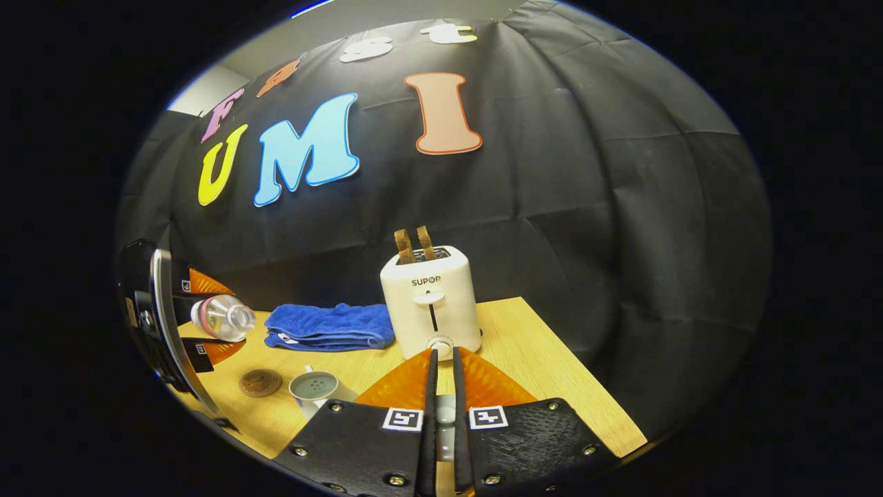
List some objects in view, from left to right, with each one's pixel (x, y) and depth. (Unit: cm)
- white cup: [310, 389], 15.9 cm
- blue letter: [325, 134], 43.1 cm
- blue towel: [342, 327], 36.8 cm
- brown wooden coaster: [402, 239], 35.0 cm
- white toaster: [432, 304], 26.7 cm
- orange letter: [447, 130], 45.8 cm

